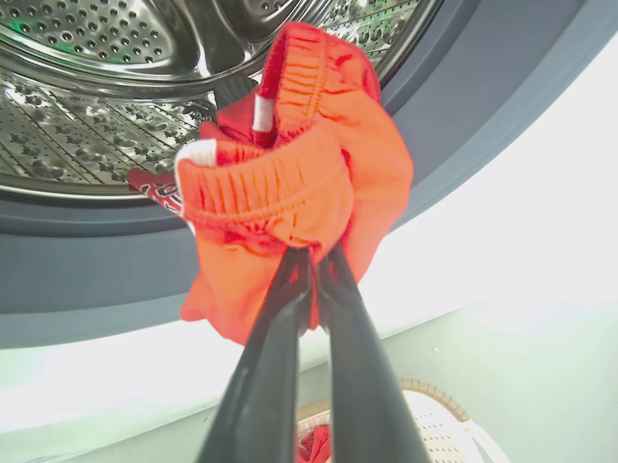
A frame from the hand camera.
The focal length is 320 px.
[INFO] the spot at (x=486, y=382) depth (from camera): 46 cm
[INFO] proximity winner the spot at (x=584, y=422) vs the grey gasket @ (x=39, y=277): the grey gasket @ (x=39, y=277)
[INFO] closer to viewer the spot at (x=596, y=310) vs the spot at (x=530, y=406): the spot at (x=530, y=406)
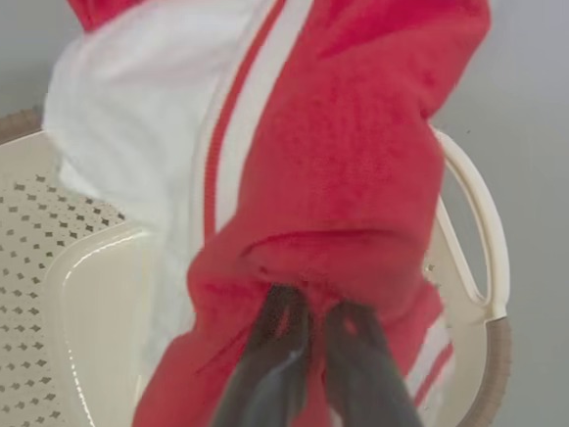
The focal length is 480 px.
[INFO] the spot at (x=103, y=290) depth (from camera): 38 cm
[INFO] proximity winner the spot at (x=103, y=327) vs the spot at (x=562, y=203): the spot at (x=103, y=327)
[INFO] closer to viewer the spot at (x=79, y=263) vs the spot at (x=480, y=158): the spot at (x=79, y=263)
